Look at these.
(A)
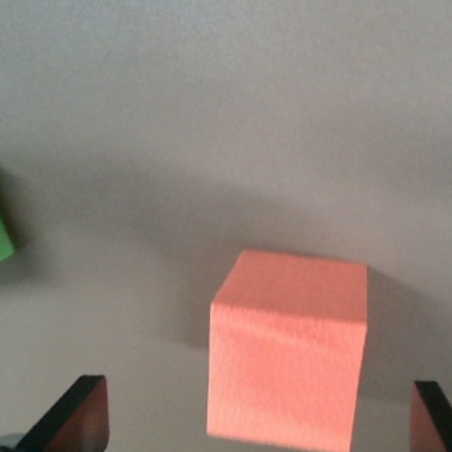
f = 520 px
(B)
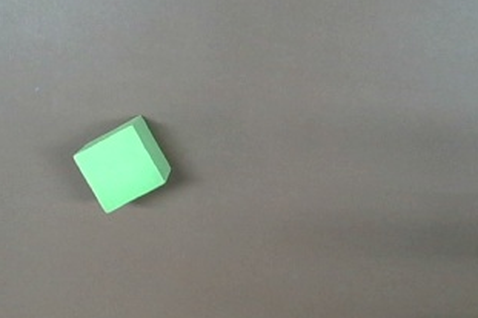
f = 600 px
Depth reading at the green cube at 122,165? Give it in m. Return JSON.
{"value_m": 0.517}

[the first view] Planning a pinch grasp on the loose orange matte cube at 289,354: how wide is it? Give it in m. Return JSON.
{"value_m": 0.058}

